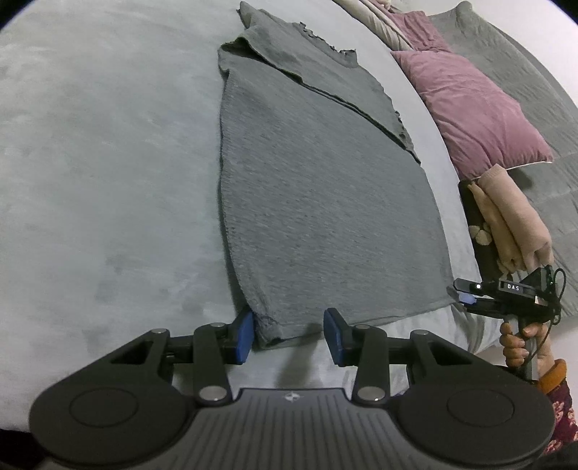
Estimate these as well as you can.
**Question:** I need to know: is the point at (168,245) over 26 cm from the camera? Answer in JSON.
**Answer:** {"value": false}

**Question:** Quick one: the point at (334,214) or the point at (317,39), which is farther out from the camera? Answer in JSON.
**Answer:** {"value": "point at (317,39)"}

**Question:** Is the point at (171,94) farther from the camera than the point at (399,293), or is it the other way around? Answer in JSON.
**Answer:** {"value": "point at (399,293)"}

**Question:** Which of the point at (204,118) and the point at (218,52) is at the greater distance from the camera? Answer in JSON.
**Answer:** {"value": "point at (218,52)"}

